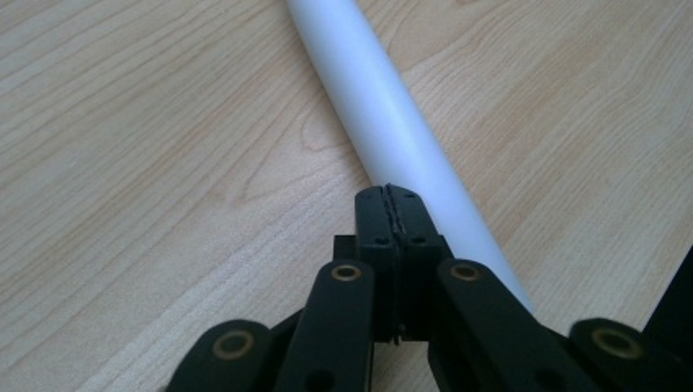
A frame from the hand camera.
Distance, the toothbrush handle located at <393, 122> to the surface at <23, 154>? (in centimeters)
About 12.4 cm.
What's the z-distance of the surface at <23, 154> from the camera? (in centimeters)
11.9 cm or so.
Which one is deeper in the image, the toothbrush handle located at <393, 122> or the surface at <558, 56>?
I think the surface at <558, 56>.
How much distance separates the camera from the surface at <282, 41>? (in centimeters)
About 14.2 cm.
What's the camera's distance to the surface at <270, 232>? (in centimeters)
Estimated at 11.9 cm.
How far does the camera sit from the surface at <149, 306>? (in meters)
That's 0.108 m.
